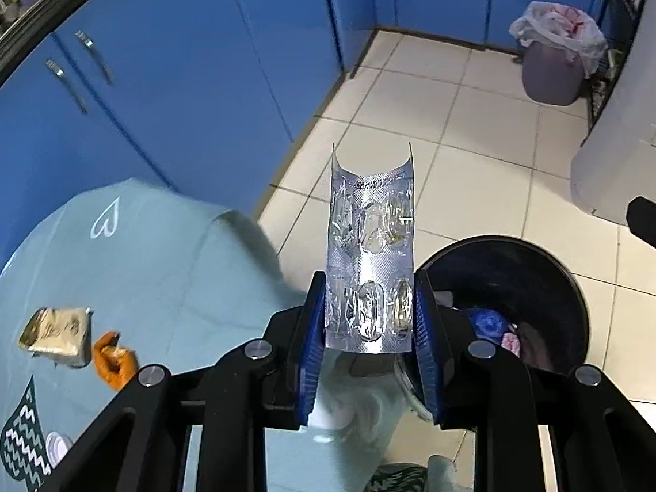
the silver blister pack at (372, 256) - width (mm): 28
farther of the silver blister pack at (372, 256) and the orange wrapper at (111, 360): orange wrapper
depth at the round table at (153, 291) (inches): 9.8
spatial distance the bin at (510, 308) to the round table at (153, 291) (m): 0.507
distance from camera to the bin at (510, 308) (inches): 20.9
